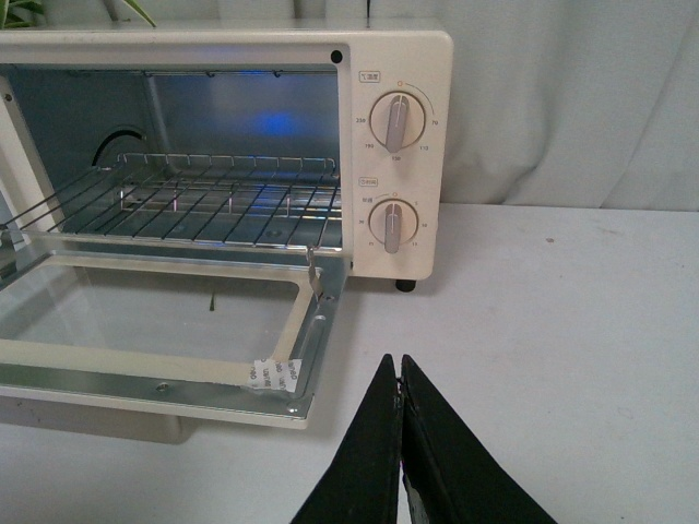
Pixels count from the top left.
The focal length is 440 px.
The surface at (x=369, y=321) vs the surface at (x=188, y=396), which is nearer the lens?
surface at (x=188, y=396)
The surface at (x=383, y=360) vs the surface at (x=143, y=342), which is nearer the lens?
surface at (x=383, y=360)
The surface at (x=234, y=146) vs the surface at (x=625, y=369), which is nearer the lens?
surface at (x=625, y=369)
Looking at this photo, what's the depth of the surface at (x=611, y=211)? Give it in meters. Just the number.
0.517
